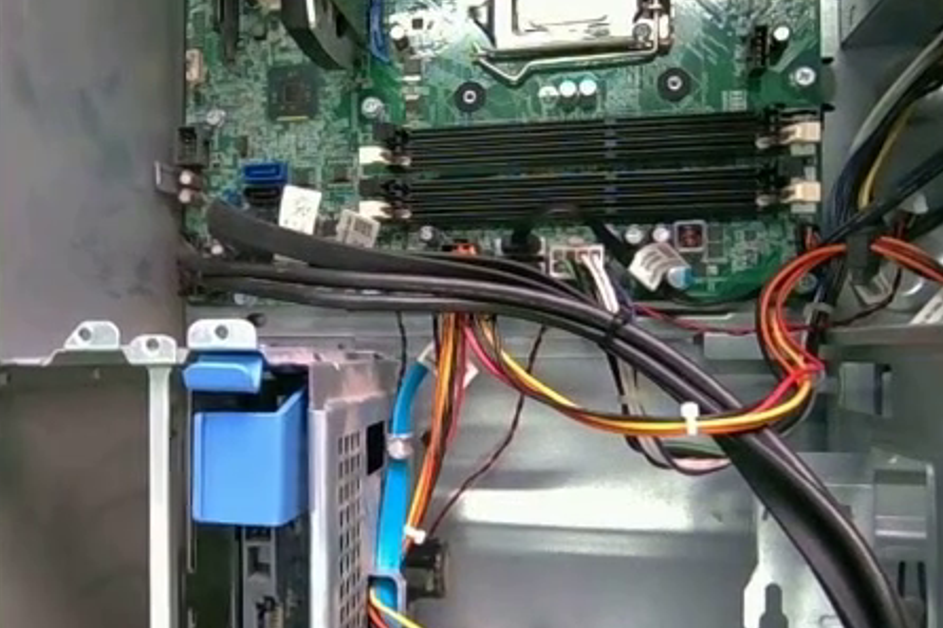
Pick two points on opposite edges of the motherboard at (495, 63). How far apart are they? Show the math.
Real size: about 24.3 cm
Edges: (187, 63), (821, 63)
Apparent size = 821 - 187 = 634 px
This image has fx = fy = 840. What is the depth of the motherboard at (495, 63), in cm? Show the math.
Distance from the camera = focal length * real size / apparent size = 840 * 24.3 / 634 = 32.2 cm
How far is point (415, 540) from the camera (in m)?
0.276
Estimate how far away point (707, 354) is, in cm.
31.0
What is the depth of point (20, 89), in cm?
25.3
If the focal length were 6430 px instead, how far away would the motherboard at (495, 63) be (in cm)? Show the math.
Distance from the camera = focal length * real size / apparent size = 6430 * 24.3 / 634 = 246.4 cm
